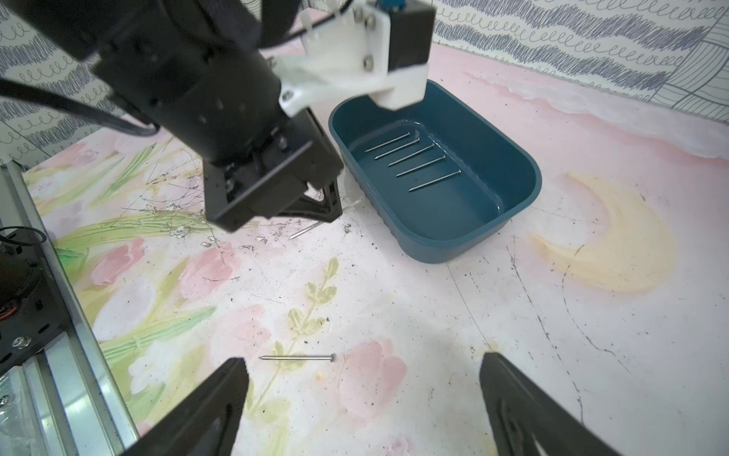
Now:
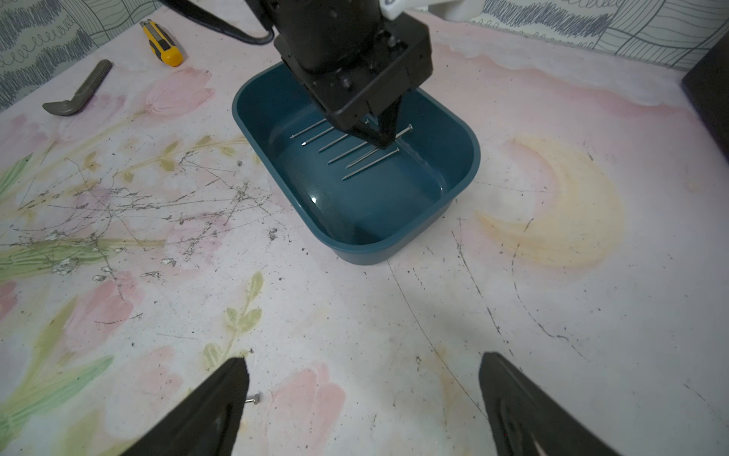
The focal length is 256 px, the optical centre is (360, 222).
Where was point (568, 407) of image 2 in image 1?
[612, 413]
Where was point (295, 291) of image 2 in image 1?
[365, 277]
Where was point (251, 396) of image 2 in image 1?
[326, 355]
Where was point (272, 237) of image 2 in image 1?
[347, 231]
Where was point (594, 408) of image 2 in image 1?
[638, 418]
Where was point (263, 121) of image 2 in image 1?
[345, 135]
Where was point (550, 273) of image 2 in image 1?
[599, 295]
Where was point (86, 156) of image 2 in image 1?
hidden
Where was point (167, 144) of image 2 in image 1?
hidden
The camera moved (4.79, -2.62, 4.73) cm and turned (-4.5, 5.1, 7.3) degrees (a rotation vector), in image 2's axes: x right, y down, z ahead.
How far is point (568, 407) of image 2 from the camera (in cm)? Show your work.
In image 1: (612, 413)
Lens distortion: small, but non-square pixels can throw off triangulation
Depth ≈ 18.9 cm
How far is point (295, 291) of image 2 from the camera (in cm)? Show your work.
In image 1: (365, 277)
Lens distortion: small
With the camera's turn undone = (365, 277) rotated by (4.5, -5.1, -7.3) degrees = (348, 257)
Parallax in x = 348 - 295 = 53 px
Pixels from centre = 348 - 360 = -12 px
Depth = (focal length × move right - pixels from centre × move ahead) / parallax = (256 × 4.79 - (-12) × 4.73) / 53 = (1226.24 - (-56.76)) / 53 = 1283 / 53 = 24.2 cm
